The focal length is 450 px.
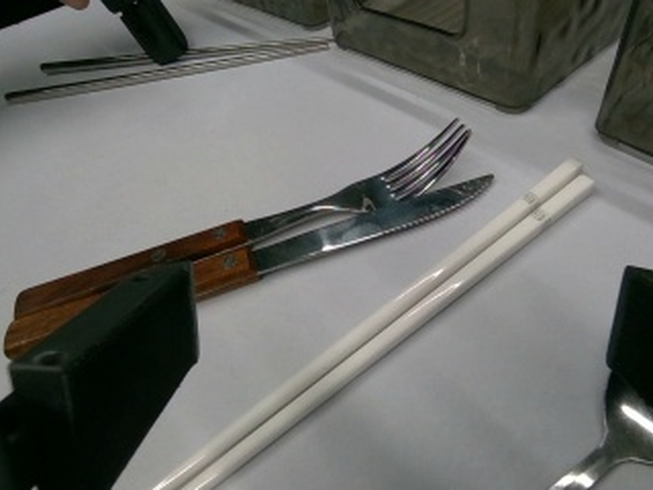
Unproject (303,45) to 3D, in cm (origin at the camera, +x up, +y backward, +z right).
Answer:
(13.9, -31.2, -1.6)

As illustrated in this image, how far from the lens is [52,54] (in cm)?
40.4

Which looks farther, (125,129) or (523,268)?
(125,129)

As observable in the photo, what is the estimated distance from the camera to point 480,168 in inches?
7.71

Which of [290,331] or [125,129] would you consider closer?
[290,331]

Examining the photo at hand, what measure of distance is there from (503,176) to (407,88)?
3.51 inches

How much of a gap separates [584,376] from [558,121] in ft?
0.425

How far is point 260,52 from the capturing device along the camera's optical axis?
319 mm

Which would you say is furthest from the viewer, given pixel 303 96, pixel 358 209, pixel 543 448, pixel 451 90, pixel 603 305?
pixel 303 96

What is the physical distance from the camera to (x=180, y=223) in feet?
0.707

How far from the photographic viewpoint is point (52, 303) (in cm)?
18.2

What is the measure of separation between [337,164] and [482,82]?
3.31 inches

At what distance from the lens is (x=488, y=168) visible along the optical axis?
19.5 cm

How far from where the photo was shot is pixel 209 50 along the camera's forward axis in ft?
1.117

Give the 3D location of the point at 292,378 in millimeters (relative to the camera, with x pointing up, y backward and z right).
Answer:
(-45, -149, -11)

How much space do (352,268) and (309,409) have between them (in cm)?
5.7

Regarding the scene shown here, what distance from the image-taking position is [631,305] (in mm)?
79

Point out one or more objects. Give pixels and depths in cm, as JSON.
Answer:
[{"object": "spoon", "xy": [629, 437], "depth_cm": 11.4}]
